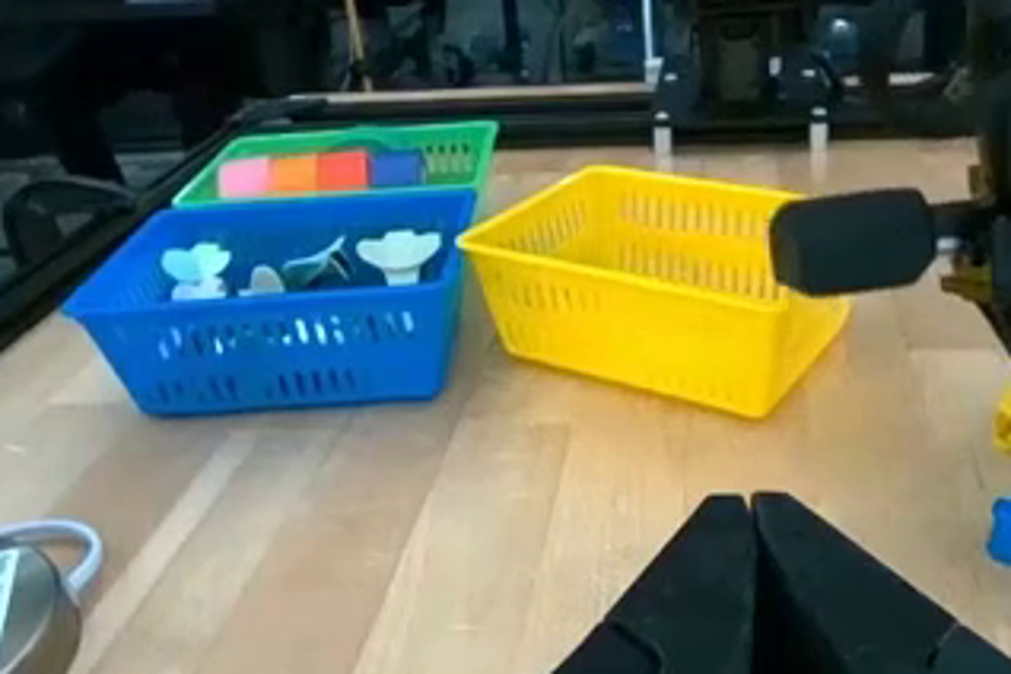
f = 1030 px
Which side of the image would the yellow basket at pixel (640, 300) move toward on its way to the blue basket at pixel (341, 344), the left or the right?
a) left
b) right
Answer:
a
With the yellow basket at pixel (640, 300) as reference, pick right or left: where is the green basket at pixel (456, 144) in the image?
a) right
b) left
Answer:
b
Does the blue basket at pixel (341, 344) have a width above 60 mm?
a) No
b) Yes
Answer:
b
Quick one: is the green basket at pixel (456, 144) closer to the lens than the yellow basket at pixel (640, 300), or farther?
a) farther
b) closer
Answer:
a
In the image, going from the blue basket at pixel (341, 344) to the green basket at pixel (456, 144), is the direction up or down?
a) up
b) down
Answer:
a
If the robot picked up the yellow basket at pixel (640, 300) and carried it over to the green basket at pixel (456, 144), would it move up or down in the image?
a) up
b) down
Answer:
a
